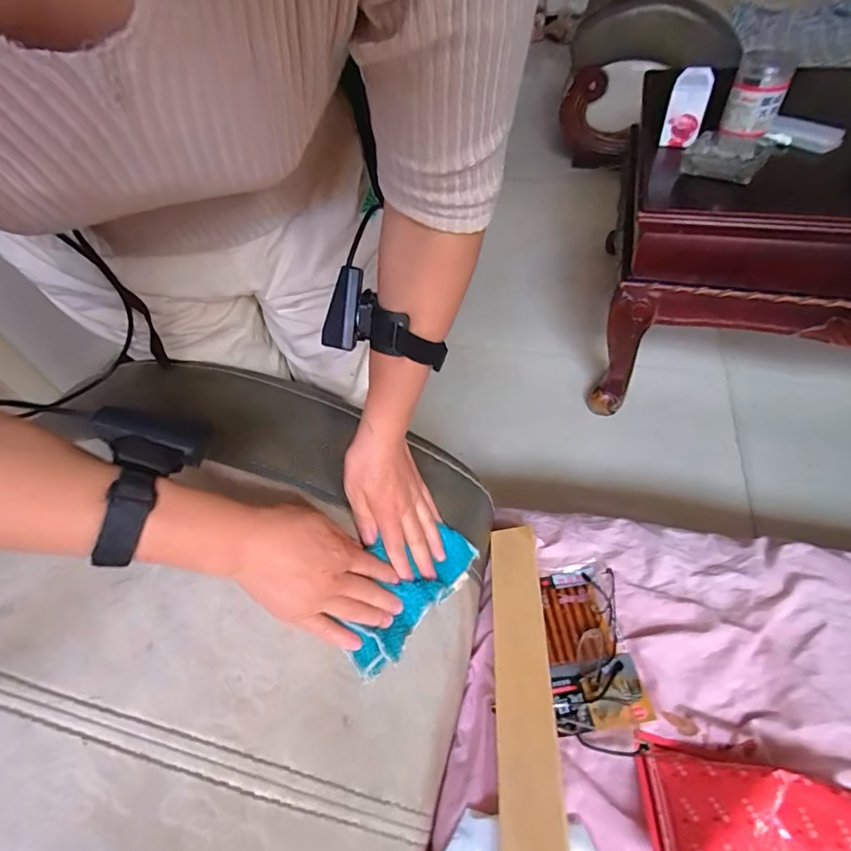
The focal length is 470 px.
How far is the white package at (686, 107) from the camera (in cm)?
90.6
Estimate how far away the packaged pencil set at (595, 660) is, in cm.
49.5
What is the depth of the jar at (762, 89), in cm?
86.5
